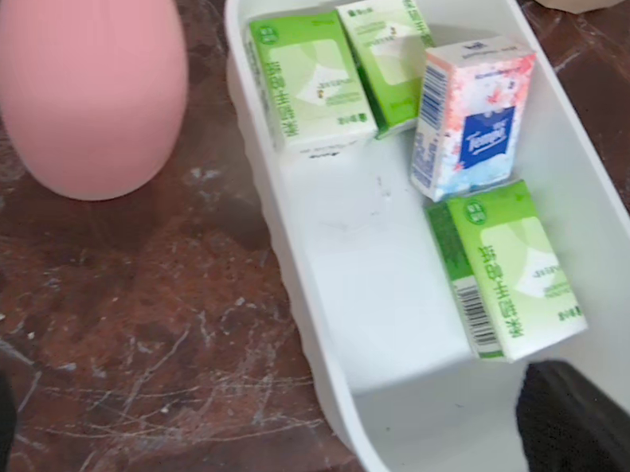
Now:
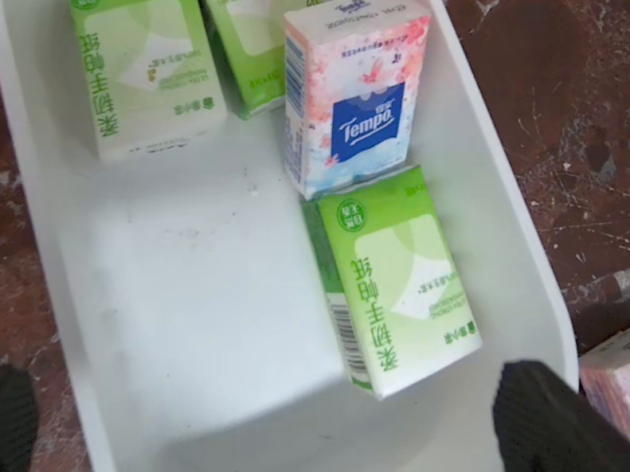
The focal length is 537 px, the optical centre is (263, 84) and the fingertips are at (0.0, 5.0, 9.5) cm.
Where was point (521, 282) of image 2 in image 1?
[622, 271]
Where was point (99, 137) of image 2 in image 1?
[284, 137]
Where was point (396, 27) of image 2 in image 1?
[512, 60]
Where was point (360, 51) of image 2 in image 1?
[488, 76]
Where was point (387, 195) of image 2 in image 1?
[501, 199]
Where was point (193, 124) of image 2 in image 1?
[351, 133]
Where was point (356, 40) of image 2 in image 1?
[485, 67]
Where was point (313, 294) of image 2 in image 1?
[439, 284]
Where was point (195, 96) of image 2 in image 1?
[353, 111]
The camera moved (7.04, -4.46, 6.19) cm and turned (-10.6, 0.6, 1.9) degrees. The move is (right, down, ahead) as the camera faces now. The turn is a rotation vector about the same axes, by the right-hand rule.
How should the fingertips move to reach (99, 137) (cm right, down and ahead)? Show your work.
Match in image 1: (284, 137)
Lens distortion: small
Corrected for the turn = (284, 137) rotated by (10.6, -0.6, -1.9) degrees = (278, 37)
Shift in x = 278 − 99 = 179 px
Pixels from centre = 278 − 263 = 15 px
Depth = (focal length × move right − pixels from centre × move ahead) / shift = (537 × 7.04 − 15 × 6.19) / 179 = (3780.48 − 92.85) / 179 = 3687.63 / 179 = 20.6 cm
Right of the camera = (x − centre x) × depth / focal length = (99 − 263) × 20.6 / 537 = -6.3 cm
Down from the camera = (y − centre y) × depth / focal length = (137 − 84) × 20.6 / 537 = 2.0 cm
Offset = (right, down, depth) − fingertips = (-6.3, 2.0, 20.6) − (0.0, 5.0, 9.5) = (-6.3, -3.0, 11.1) cm
Between the fingers? no
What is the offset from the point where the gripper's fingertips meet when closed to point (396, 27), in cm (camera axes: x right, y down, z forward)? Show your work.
Match in image 1: (512, 60)
Lens distortion: small
Corrected for the turn = (512, 60) rotated by (10.6, -0.6, -1.9) degrees = (509, -50)
Shift in x = 509 − 396 = 113 px
Pixels from centre = 509 − 263 = 246 px
Depth = (focal length × move right − pixels from centre × move ahead) / shift = (537 × 7.04 − 246 × 6.19) / 113 = (3780.48 − 1522.74) / 113 = 2257.74 / 113 = 20.0 cm
Right of the camera = (x − centre x) × depth / focal length = (396 − 263) × 20.0 / 537 = 5.0 cm
Down from the camera = (y − centre y) × depth / focal length = (27 − 84) × 20.0 / 537 = -2.1 cm
Offset = (right, down, depth) − fingertips = (5.0, -2.1, 20.0) − (0.0, 5.0, 9.5) = (5.0, -7.1, 10.5) cm
Between the fingers? no
